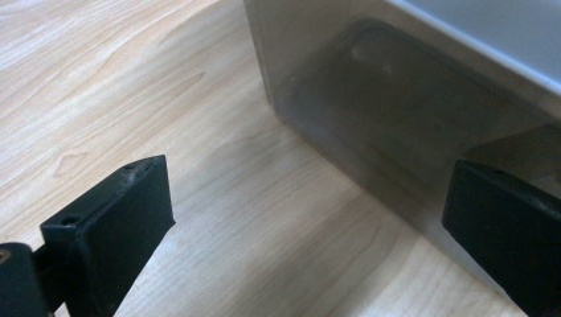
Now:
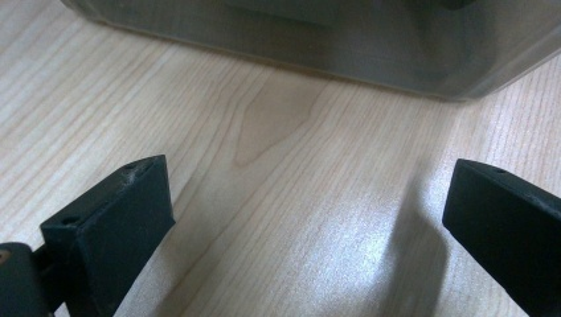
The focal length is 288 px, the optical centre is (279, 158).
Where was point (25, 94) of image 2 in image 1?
[433, 298]
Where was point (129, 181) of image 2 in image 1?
on the gripper
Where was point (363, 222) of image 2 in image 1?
out of view
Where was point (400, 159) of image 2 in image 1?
out of view
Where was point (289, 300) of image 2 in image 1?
out of view
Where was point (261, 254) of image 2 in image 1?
out of view
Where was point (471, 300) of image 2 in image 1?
out of view
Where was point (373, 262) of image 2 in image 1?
out of view
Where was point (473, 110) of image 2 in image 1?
out of view
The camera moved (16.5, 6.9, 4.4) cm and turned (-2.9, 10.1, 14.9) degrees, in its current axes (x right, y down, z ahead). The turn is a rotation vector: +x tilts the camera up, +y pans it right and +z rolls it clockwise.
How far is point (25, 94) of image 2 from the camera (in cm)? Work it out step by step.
Match in image 1: (433, 298)
Lens distortion: small
Without the rotation = (433, 298) rotated by (2.9, -10.1, -14.9) degrees = (396, 237)
Shift in x = 396 - 25 = 371 px
Pixels from centre = 396 - 279 = 117 px
Depth = (focal length * move right - pixels from centre * move ahead) / shift = (288 * 16.5 - 117 * 4.4) / 371 = (4752 - 514.8) / 371 = 4237.2 / 371 = 11.4 cm
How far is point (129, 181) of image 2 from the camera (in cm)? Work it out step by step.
Match in image 1: it moves with the camera, so can't triangulate
Depth by eye ~ 6.8 cm
